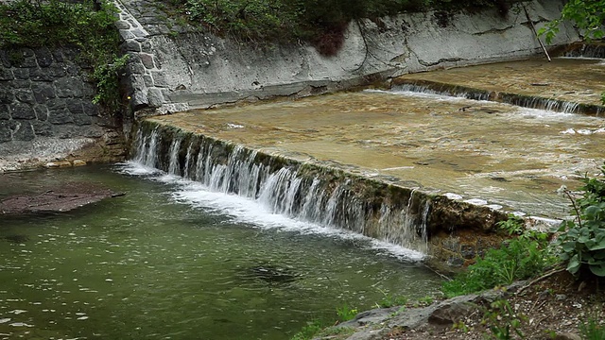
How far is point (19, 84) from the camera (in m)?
12.406
